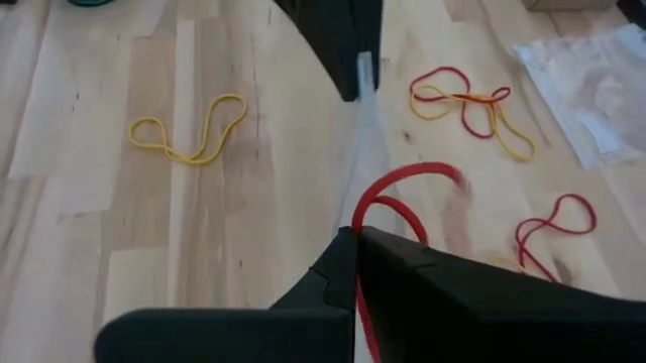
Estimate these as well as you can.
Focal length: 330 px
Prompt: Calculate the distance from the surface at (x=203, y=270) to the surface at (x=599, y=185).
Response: Approximately 0.362 meters

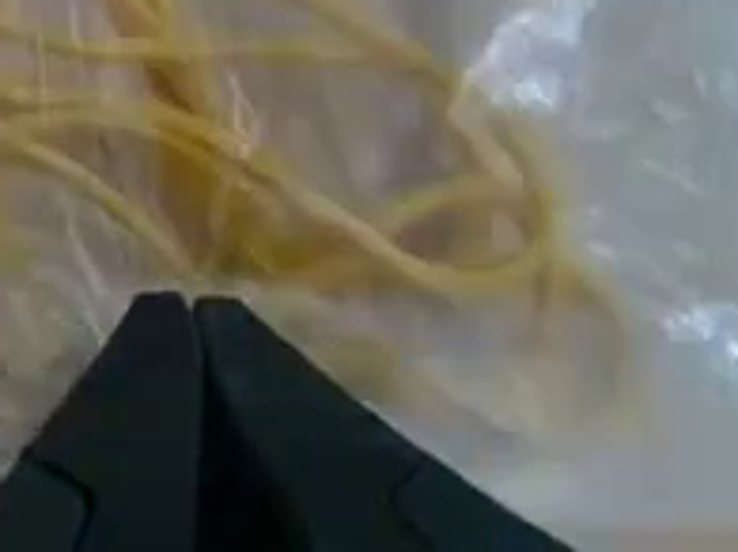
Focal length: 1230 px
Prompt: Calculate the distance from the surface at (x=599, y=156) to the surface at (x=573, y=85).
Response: Approximately 0.010 meters

